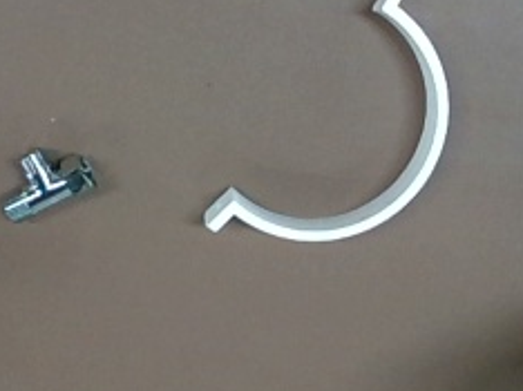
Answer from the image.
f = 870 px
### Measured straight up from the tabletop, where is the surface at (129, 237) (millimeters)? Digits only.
0

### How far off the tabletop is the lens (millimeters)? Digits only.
538

